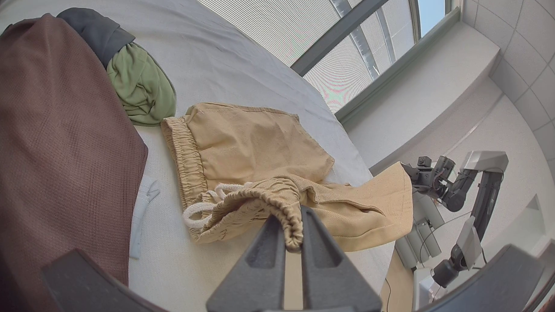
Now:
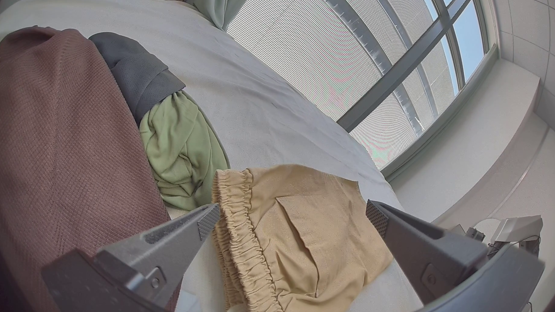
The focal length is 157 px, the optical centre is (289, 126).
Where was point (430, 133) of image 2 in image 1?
[384, 77]
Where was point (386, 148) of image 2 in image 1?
[339, 92]
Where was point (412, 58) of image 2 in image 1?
[370, 4]
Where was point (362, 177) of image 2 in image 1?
[309, 113]
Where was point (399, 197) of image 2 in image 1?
[353, 136]
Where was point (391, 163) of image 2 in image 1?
[346, 104]
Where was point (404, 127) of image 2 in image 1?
[356, 72]
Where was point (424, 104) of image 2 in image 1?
[377, 52]
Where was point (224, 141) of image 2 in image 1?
[172, 78]
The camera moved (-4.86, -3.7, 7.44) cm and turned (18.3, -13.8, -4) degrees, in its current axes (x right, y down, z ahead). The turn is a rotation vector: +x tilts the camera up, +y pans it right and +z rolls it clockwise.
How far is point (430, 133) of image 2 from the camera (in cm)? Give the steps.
In image 1: (384, 77)
Lens distortion: too large to triangulate
Estimated depth ~ 150.1 cm
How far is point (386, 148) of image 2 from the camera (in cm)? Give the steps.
In image 1: (339, 92)
Lens distortion: too large to triangulate
Estimated depth ~ 164.5 cm
